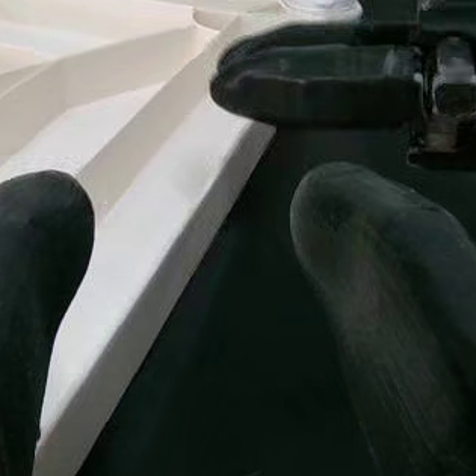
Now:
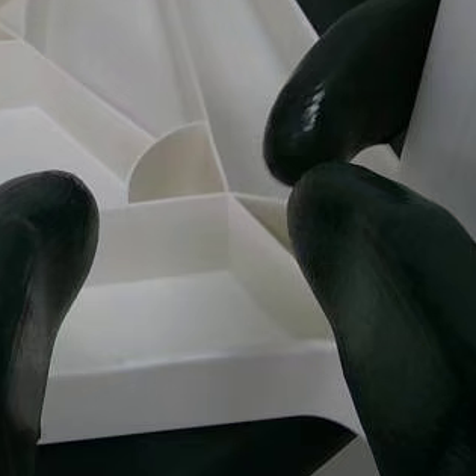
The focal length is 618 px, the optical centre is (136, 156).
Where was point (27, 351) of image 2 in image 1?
on the gripper
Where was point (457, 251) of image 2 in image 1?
on the gripper
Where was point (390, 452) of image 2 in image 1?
on the gripper
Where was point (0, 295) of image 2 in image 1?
on the gripper
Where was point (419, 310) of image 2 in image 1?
on the gripper
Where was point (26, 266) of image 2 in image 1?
on the gripper
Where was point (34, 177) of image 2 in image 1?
on the gripper
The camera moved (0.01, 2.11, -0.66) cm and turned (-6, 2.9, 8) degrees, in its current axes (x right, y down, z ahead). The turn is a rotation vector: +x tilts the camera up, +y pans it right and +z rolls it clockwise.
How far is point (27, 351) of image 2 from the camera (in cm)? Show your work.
In image 1: it moves with the camera, so can't triangulate
Estimated depth ≈ 6.7 cm
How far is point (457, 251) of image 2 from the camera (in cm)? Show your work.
In image 1: it moves with the camera, so can't triangulate
Estimated depth ≈ 6.8 cm
